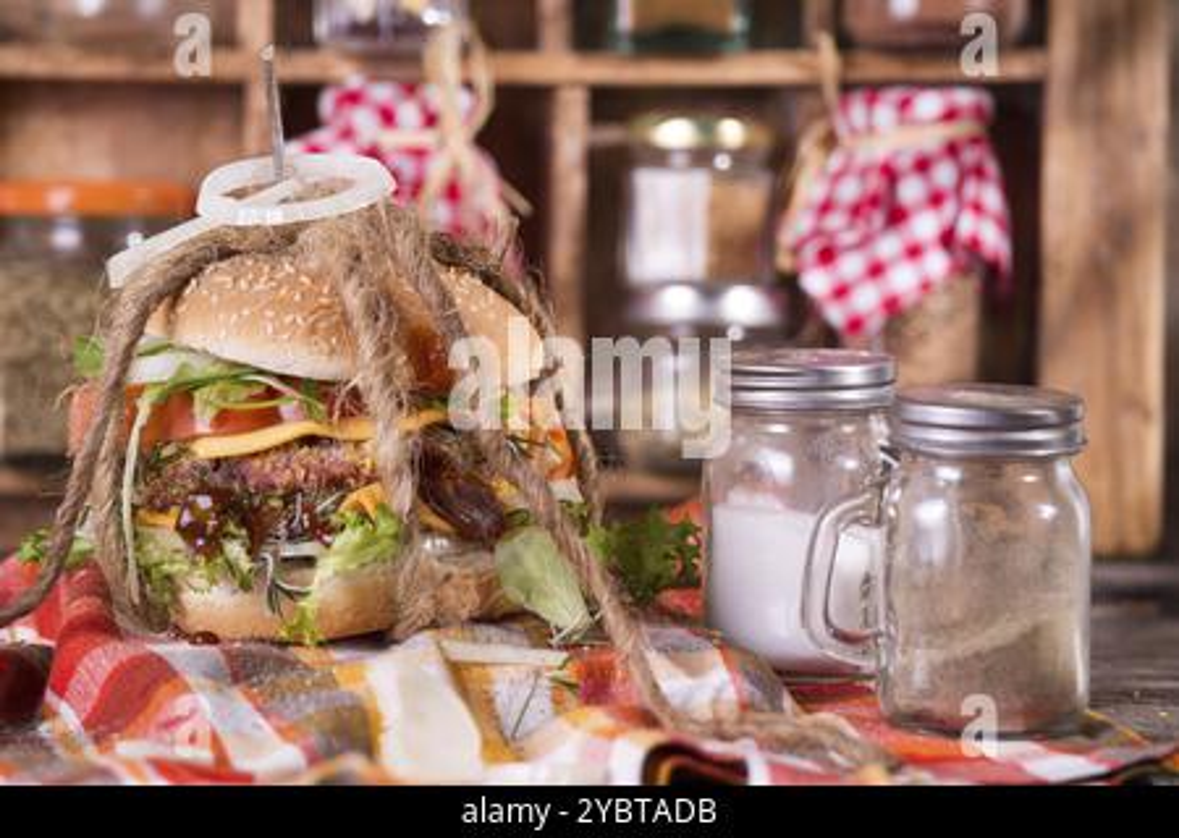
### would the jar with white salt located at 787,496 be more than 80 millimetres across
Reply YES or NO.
NO

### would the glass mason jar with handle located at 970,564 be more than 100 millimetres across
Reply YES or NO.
NO

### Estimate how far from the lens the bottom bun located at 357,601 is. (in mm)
755 millimetres

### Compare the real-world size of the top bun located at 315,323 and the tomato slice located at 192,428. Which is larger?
The top bun

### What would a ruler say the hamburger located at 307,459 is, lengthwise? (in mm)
129 millimetres

